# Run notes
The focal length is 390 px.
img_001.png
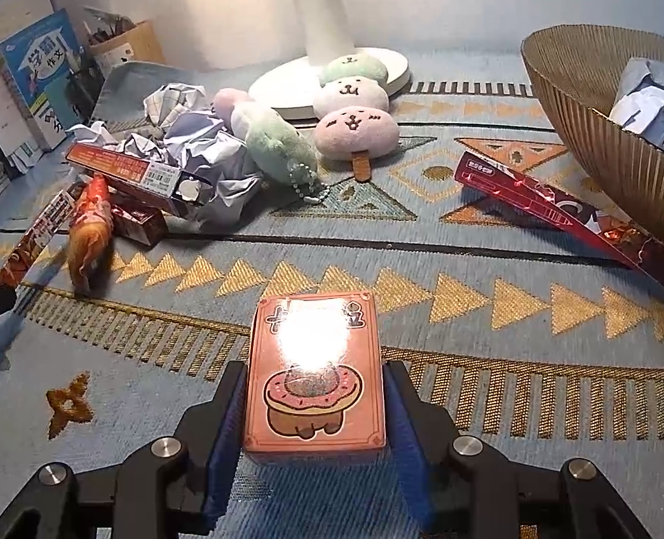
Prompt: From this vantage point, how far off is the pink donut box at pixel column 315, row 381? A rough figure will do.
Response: 11 cm.

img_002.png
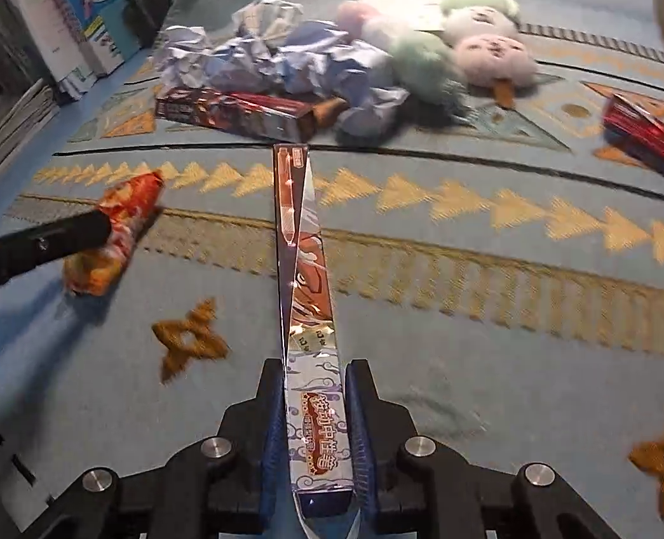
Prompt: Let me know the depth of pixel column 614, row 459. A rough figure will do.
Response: 9 cm.

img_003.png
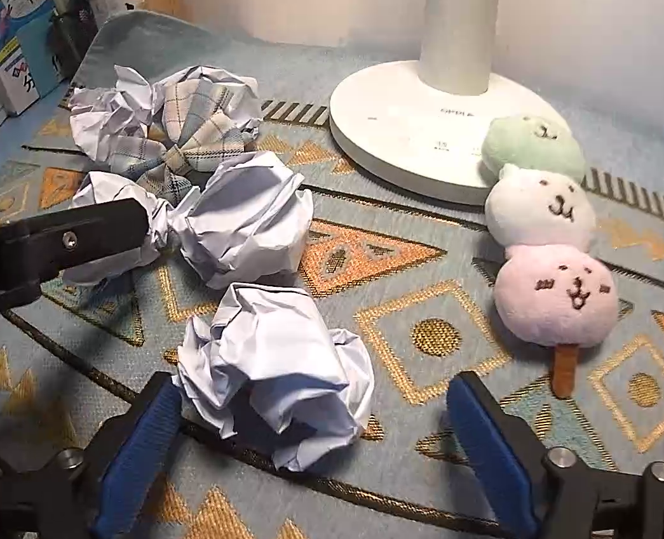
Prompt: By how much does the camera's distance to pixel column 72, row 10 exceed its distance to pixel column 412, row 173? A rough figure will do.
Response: 10 cm.

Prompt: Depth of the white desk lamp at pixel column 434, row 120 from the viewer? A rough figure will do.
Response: 21 cm.

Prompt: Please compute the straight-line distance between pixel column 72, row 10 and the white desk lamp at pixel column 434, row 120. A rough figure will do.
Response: 39 cm.

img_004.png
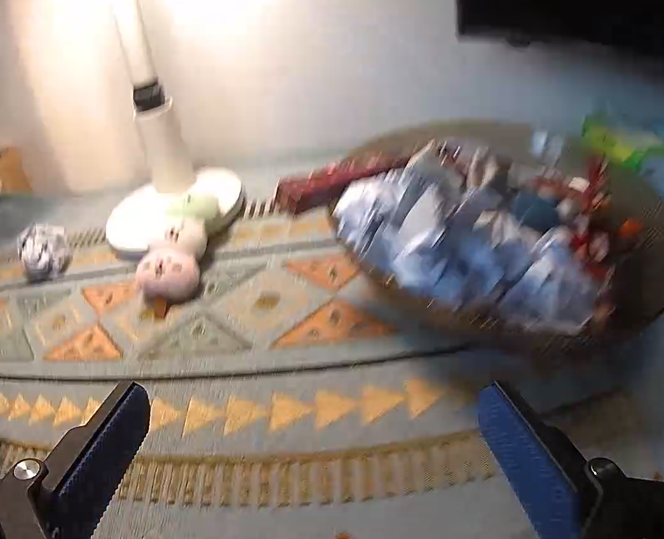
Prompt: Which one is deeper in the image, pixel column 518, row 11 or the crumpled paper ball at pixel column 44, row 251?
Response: The crumpled paper ball at pixel column 44, row 251.

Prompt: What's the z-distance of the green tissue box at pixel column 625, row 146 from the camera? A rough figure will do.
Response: 36 cm.

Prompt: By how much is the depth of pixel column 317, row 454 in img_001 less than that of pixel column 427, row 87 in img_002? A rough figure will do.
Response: 10 cm.

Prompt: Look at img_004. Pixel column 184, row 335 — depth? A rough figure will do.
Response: 27 cm.

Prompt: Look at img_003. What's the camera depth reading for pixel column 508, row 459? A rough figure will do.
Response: 7 cm.

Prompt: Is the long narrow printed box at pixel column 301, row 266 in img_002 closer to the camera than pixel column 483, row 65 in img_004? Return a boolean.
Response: True

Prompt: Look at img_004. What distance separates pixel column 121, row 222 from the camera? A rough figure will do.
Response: 38 cm.

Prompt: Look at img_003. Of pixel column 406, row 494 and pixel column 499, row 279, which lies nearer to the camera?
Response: Pixel column 406, row 494.

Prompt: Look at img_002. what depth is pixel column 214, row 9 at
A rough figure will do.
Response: 40 cm.

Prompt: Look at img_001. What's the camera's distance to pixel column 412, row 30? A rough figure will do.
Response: 38 cm.

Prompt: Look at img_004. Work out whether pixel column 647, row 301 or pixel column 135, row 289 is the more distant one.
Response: Pixel column 135, row 289.

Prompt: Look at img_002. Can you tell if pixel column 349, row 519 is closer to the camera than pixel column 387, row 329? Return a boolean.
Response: True

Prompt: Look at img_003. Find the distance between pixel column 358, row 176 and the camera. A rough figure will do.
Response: 21 cm.

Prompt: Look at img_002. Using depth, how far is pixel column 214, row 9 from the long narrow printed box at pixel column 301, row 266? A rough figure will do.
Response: 44 cm.

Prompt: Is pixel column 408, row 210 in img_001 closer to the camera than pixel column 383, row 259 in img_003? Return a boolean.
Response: False

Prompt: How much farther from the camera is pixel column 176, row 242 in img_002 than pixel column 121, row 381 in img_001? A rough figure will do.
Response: 3 cm.

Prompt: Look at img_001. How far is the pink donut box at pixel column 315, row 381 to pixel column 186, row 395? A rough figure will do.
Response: 8 cm.

